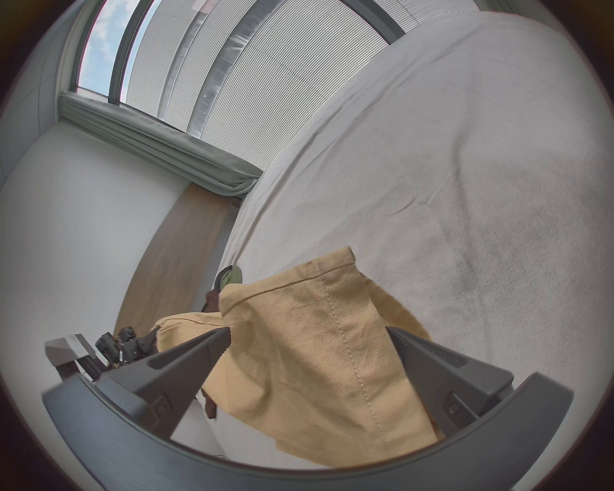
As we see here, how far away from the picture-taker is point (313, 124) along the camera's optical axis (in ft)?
2.176

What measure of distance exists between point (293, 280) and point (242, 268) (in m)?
0.496

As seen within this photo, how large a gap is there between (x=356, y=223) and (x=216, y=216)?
4.063ft

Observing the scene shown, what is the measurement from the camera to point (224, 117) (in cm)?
88.7

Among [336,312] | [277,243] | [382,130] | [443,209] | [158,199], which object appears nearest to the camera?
[336,312]

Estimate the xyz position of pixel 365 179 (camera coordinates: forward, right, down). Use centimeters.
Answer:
(21.7, 8.2, -9.4)

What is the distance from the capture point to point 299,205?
36.5 centimetres

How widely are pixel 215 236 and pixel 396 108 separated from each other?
1.213 m

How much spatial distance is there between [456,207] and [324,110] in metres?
0.810

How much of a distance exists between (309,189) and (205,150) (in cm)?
112.3

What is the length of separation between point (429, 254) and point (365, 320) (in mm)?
84

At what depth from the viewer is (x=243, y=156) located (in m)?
1.138

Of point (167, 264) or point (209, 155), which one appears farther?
point (209, 155)

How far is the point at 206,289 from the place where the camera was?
0.918 meters

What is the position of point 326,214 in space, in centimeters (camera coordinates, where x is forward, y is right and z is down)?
(26.1, 3.1, -5.0)

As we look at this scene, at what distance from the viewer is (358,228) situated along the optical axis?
19.4cm

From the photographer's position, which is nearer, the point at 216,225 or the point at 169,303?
the point at 169,303

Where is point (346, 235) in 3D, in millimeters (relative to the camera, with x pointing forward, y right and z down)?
(207, 50, -14)

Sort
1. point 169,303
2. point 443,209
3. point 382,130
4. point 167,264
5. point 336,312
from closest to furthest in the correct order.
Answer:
1. point 336,312
2. point 443,209
3. point 382,130
4. point 169,303
5. point 167,264

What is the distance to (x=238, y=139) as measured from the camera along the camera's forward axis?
102.8 cm

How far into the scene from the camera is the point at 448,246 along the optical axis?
10.5 cm

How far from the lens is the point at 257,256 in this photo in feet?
1.490

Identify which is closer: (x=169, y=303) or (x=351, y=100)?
(x=351, y=100)
